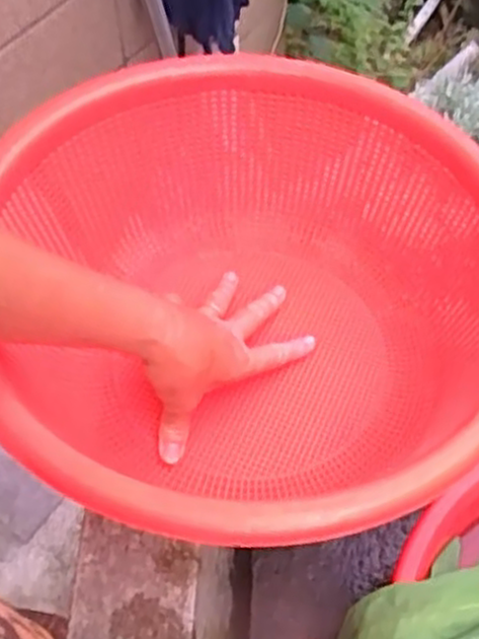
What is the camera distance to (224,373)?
1.776 feet

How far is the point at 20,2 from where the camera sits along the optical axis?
1.042 m

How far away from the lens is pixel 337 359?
0.631 meters

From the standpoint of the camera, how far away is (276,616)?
715 millimetres

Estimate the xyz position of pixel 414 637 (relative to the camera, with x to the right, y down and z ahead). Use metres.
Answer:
(0.133, 0.241, 0.567)

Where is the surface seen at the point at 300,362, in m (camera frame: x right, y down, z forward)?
(0.050, 0.036, 0.622)

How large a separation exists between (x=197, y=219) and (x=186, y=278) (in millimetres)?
54

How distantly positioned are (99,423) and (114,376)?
3.7cm

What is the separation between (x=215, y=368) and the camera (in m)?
0.530

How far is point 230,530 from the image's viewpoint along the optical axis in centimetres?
39.8

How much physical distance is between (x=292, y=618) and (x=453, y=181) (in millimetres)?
420

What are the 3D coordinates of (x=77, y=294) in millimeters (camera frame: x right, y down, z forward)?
(-91, -13, 456)

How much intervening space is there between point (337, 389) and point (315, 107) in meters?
0.227

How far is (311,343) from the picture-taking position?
616 millimetres

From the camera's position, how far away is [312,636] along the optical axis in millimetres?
701

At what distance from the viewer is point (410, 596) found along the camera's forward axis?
593 mm

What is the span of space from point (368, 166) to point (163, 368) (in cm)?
25.7
